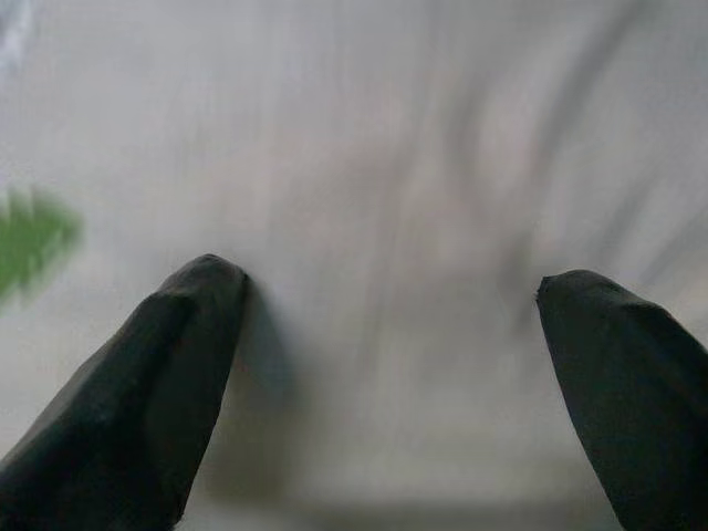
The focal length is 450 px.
In this image, the depth of point <288, 511> is roughly 10 centimetres.
Point <389, 47> and point <256, 61> are 3 centimetres apart.
Of point <70, 300> and point <162, 295>, the camera is farther from point <70, 300>.
The estimated depth of point <389, 47> from the camera is 10 centimetres.
The distance from the camera to point <256, 61> is 10 centimetres.
